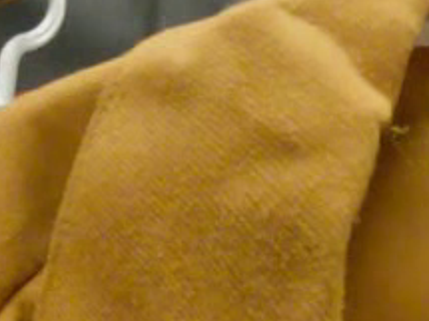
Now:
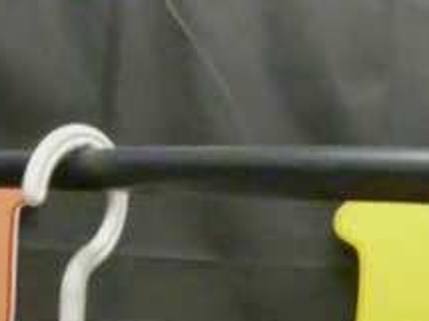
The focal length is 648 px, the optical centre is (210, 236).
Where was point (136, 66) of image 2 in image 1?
[175, 4]
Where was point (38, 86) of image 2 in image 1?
[91, 26]
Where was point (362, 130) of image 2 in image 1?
hidden
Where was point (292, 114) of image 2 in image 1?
hidden
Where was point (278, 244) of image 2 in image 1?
hidden
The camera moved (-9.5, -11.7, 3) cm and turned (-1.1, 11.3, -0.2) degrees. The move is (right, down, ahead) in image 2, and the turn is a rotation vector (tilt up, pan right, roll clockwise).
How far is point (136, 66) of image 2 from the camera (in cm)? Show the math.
In image 1: (175, 4)
Lens distortion: too large to triangulate
Estimated depth ~ 64.3 cm
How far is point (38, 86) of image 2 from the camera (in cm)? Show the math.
In image 1: (91, 26)
Lens distortion: too large to triangulate
Estimated depth ~ 64.2 cm
